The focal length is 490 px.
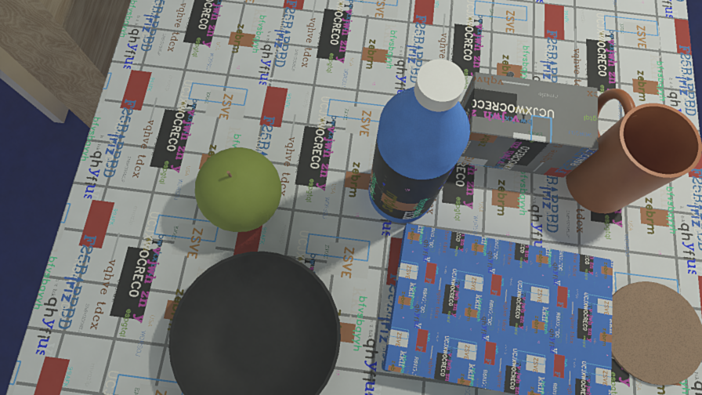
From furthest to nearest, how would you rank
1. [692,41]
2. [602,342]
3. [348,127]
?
[692,41] > [348,127] > [602,342]

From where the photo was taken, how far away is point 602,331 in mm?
449

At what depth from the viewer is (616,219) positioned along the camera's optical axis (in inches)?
19.97

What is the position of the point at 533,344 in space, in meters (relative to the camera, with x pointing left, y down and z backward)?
(-0.164, 0.132, -0.444)

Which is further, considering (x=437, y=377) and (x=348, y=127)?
(x=348, y=127)

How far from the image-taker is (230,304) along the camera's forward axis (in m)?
0.470

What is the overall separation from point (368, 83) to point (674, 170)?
1.011 feet

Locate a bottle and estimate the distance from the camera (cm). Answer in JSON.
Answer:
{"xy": [418, 143], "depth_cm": 34.3}

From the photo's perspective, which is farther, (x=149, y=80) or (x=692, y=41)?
(x=692, y=41)

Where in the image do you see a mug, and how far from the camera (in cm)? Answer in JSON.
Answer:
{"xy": [647, 143], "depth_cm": 47.5}

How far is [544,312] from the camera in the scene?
0.453 meters

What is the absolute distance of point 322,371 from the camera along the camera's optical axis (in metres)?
0.435

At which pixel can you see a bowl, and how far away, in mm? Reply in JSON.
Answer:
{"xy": [255, 329], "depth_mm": 464}

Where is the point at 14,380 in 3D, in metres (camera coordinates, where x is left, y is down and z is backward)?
(0.306, 0.167, -0.450)

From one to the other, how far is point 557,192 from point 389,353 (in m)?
0.243

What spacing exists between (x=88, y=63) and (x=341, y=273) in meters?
0.935

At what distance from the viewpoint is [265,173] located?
0.448m

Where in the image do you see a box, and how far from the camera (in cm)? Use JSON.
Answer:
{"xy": [529, 125], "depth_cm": 45.4}

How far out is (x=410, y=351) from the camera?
44.1 centimetres

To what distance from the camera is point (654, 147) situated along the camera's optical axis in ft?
1.545

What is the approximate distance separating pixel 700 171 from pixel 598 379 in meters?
0.258
